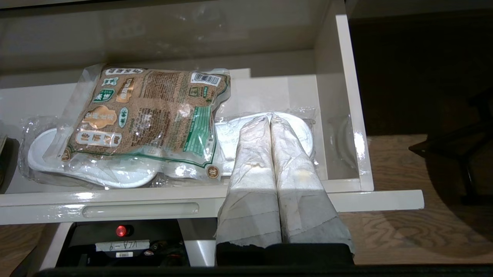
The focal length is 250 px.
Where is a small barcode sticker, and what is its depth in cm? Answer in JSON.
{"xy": [211, 80], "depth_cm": 46.9}
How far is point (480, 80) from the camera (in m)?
0.899
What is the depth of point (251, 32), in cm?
44.2
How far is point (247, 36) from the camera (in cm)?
45.3
